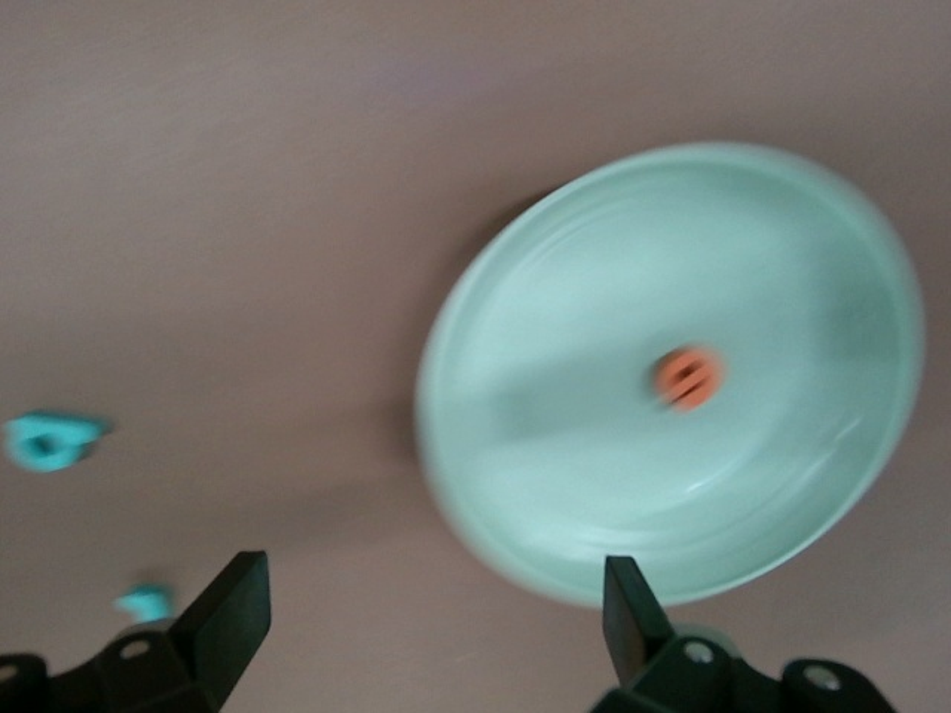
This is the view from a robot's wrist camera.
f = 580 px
What's the planar correction from the current tool axis to the pale green plate at (734, 248)? -> right: 11.4 centimetres, up: 9.6 centimetres
What distance separates the pale green plate at (734, 248) from the camera? -> 22.9 centimetres
